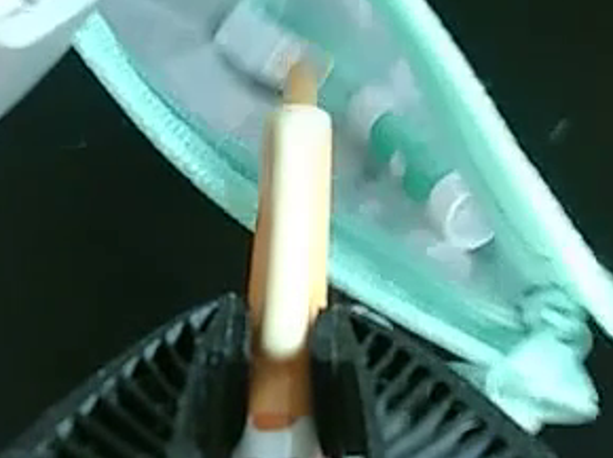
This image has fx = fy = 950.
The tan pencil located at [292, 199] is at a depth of 0.149 metres.
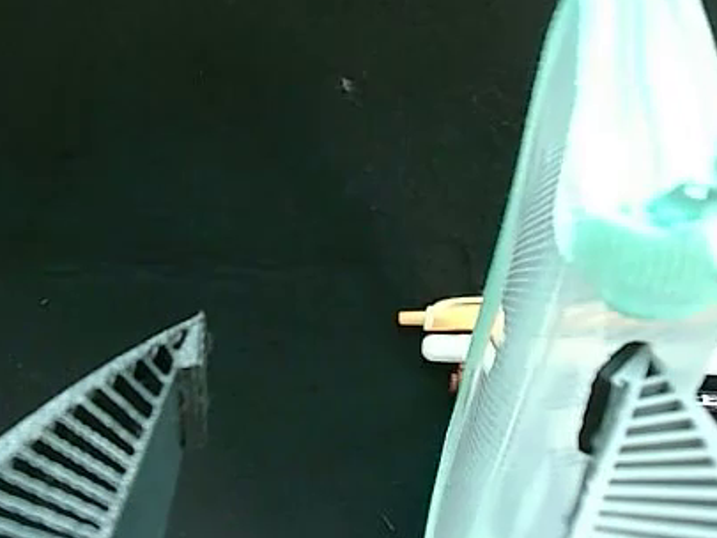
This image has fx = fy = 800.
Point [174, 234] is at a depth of 0.367 metres.
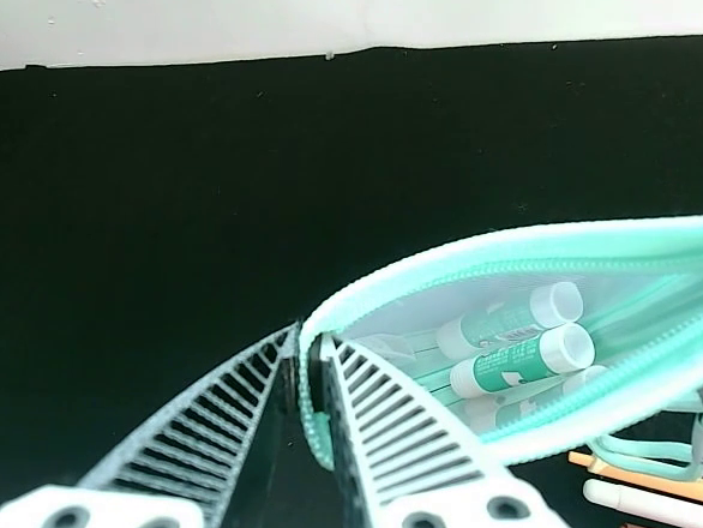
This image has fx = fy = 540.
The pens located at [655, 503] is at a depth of 0.271 metres.
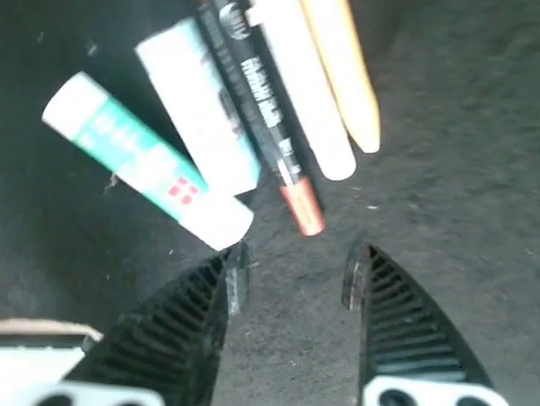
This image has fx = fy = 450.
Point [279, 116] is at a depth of 0.159 metres.
